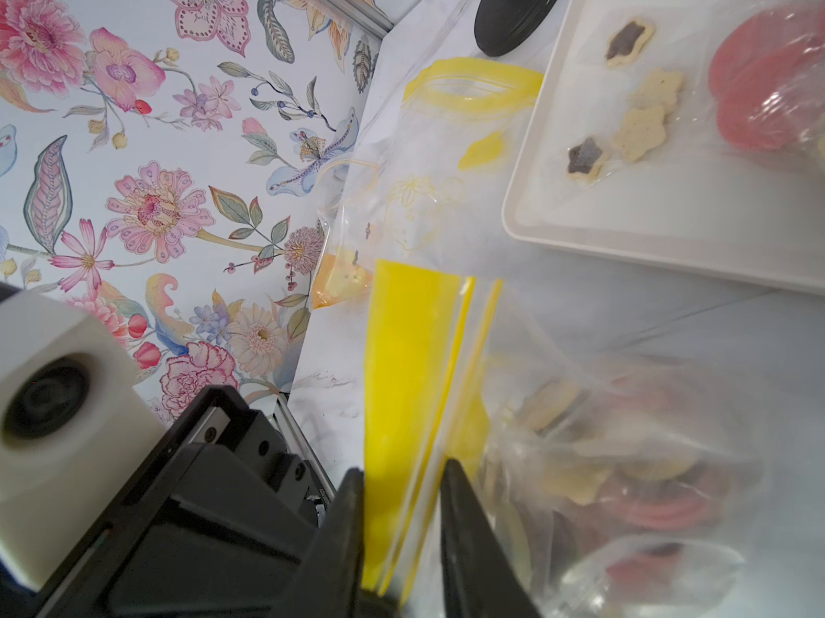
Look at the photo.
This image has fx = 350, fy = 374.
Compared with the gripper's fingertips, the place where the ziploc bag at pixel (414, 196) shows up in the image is higher.
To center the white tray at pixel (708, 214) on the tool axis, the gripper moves 0.164 m to the right and 0.039 m up.
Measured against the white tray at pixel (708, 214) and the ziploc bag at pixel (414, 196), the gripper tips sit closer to the white tray.
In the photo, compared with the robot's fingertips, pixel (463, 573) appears lower.
